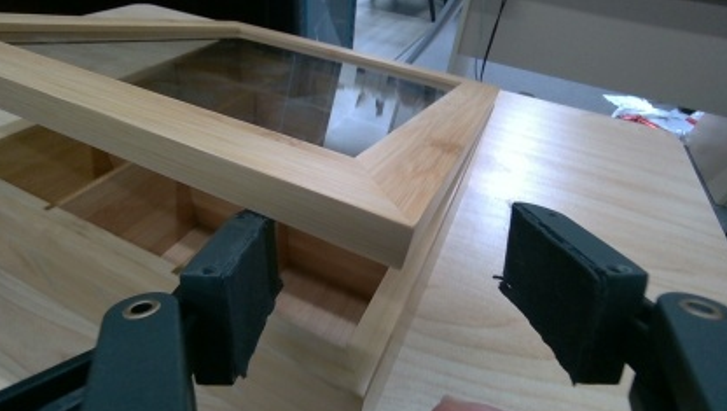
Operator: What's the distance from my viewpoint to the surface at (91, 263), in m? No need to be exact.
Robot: ~0.15 m
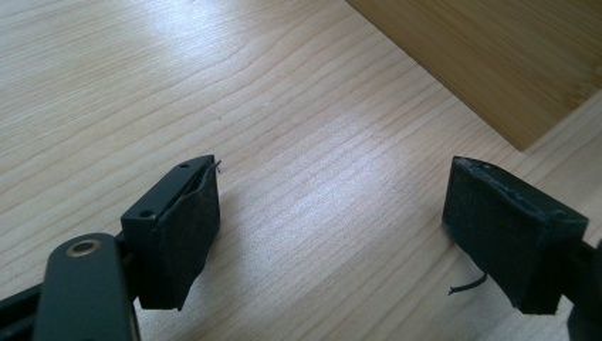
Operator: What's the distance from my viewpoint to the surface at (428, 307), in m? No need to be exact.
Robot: ~0.09 m
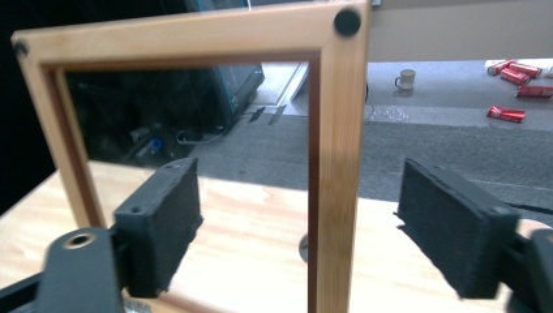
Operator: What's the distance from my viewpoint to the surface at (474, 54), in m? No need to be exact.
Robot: ~1.22 m
